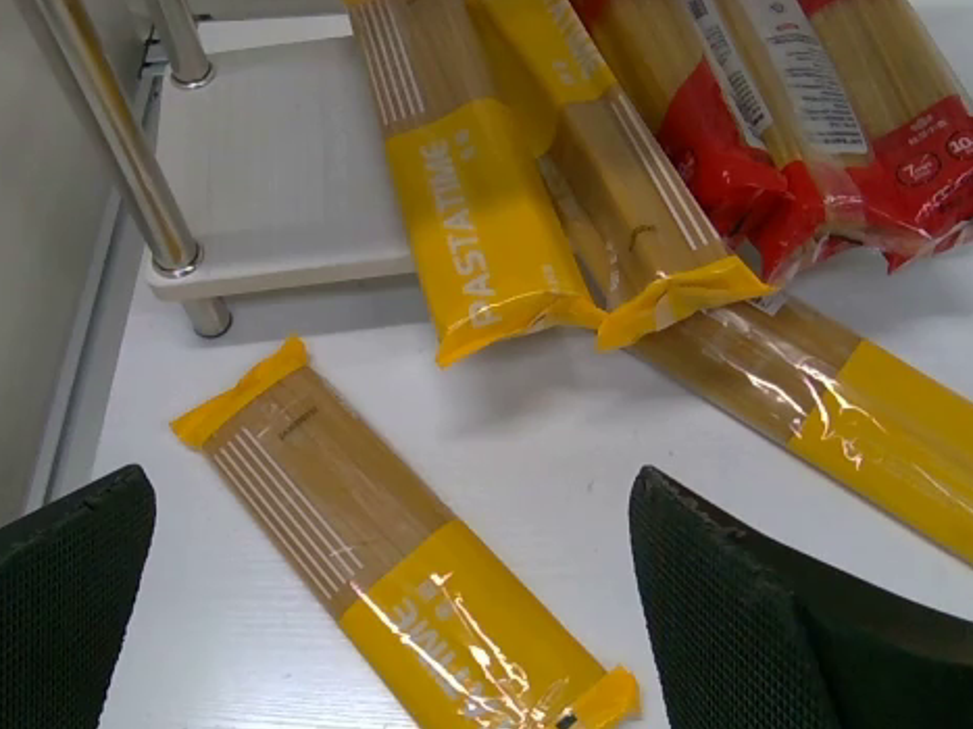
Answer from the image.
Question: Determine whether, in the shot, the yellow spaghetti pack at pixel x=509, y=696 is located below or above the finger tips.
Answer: In the shot, the yellow spaghetti pack at pixel x=509, y=696 is below the finger tips.

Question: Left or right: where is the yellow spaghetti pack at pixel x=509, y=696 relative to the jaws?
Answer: Right for the yellow spaghetti pack at pixel x=509, y=696.

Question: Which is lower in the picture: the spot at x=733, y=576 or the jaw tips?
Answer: In the picture, the spot at x=733, y=576 appears lower than the jaw tips.

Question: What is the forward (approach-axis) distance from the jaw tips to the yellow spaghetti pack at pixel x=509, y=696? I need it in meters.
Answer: Around 0.05 m forward.

